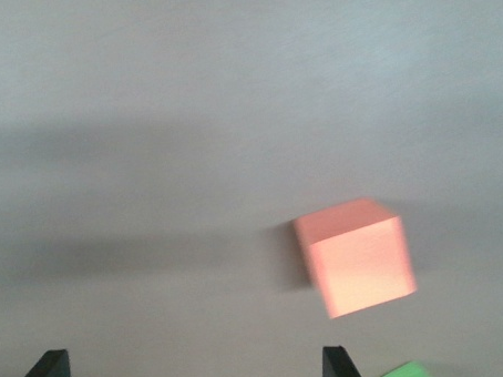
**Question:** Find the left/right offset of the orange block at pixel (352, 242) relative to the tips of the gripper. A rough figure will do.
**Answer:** right 10 centimetres

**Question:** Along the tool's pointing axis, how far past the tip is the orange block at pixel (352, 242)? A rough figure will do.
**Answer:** around 13 centimetres

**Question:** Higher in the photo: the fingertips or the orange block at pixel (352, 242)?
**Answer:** the orange block at pixel (352, 242)

